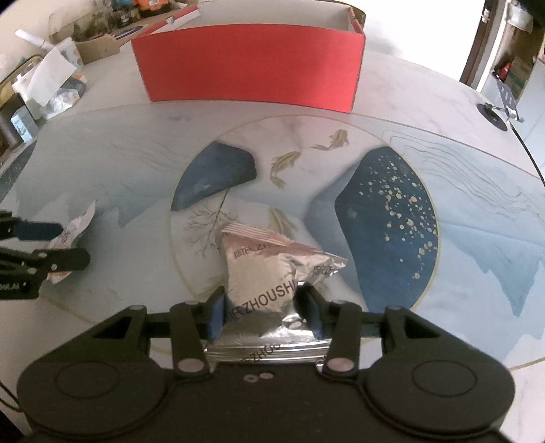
Out of pixel (325, 82) and pixel (361, 43), which one is the farther away? -> Pixel (325, 82)
Out of pixel (382, 145) and pixel (268, 36), which one is the farther away? -> Pixel (382, 145)
Out of pixel (260, 213) and pixel (153, 59), which one is the farther away? -> Pixel (153, 59)
depth of pixel (281, 195) -> 216 mm
How far is it from pixel (382, 145) over to pixel (325, 82)? -> 96 mm
